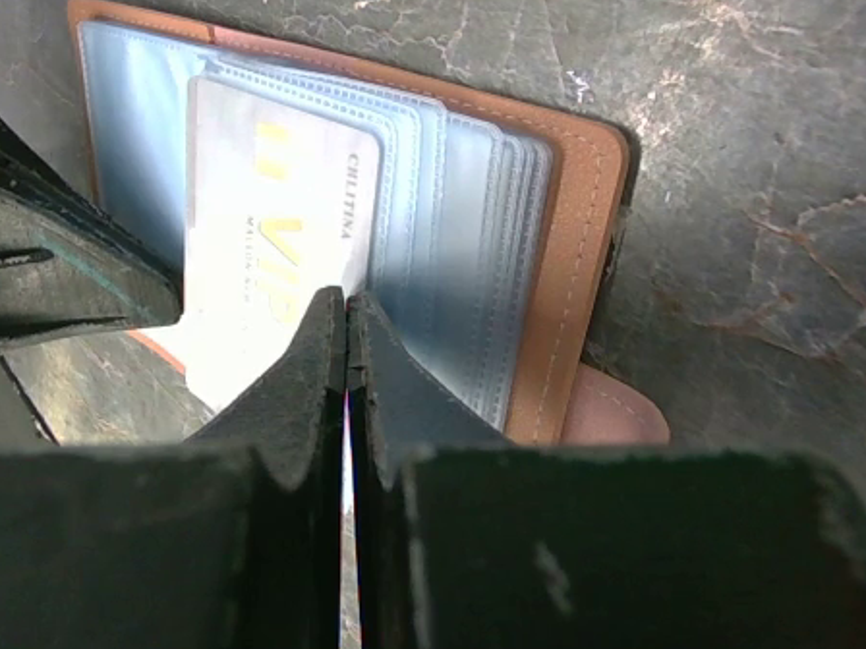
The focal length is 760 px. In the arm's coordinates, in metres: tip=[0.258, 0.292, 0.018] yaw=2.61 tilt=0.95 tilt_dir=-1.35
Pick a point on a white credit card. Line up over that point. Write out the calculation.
White credit card: at (263, 232)
Going straight down, the gripper lands at: (391, 289)
Gap right in the picture ~ -0.027 m
Gap up in the picture ~ 0.010 m
Picture right, in the arm's axes = (cos(yaw), sin(yaw)) = (cos(2.61), sin(2.61)) = (-0.862, 0.507)
Picture up, in the arm's axes = (-sin(yaw), cos(yaw)) = (-0.507, -0.862)
Move = gap right * picture right + gap up * picture up = -0.027 * (-0.862, 0.507) + 0.010 * (-0.507, -0.862) = (0.018, -0.022) m
Goal = tip + move = (0.258, 0.292) + (0.018, -0.022) = (0.276, 0.270) m
Distance to move = sqrt(0.018**2 + (-0.022)**2) = 0.028 m
Lined up to begin with (within 0.02 m)? 0.028 >= 0.02, so no
